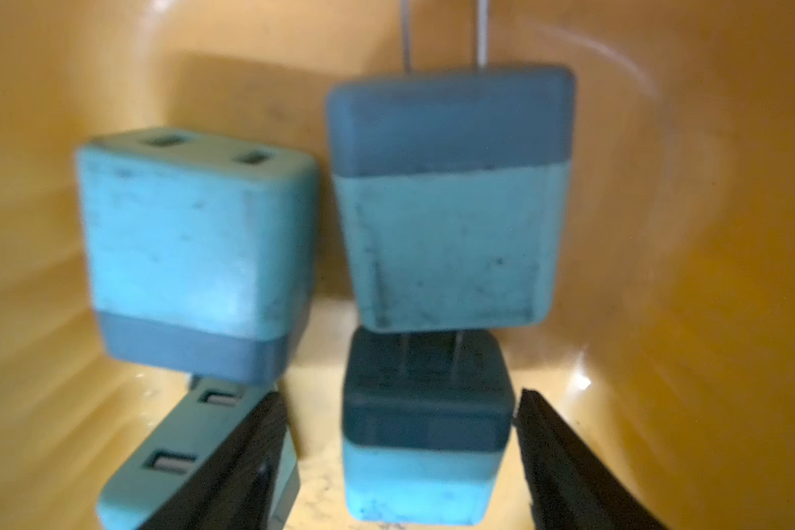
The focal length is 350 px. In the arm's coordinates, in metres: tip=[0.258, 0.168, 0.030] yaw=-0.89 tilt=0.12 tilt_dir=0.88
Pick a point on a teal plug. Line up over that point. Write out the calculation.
Teal plug: at (422, 447)
Where the gripper would land: (405, 417)
Error right in the picture ≈ 0.005 m
Error up in the picture ≈ 0.004 m
Picture right, in the arm's axes = (cos(yaw), sin(yaw)) = (cos(-0.89), sin(-0.89)) = (0.629, -0.777)
Picture up, in the arm's axes = (-sin(yaw), cos(yaw)) = (0.777, 0.629)
Move = error right × picture right + error up × picture up = 0.005 × (0.629, -0.777) + 0.004 × (0.777, 0.629) = (0.006, -0.001) m
New position = tip + move = (0.258, 0.168) + (0.006, -0.001) = (0.264, 0.167) m
Distance to move = √(0.006² + (-0.001)²) = 0.006 m
Lined up to begin with (within 0.02 m)? 0.006 < 0.02, so yes
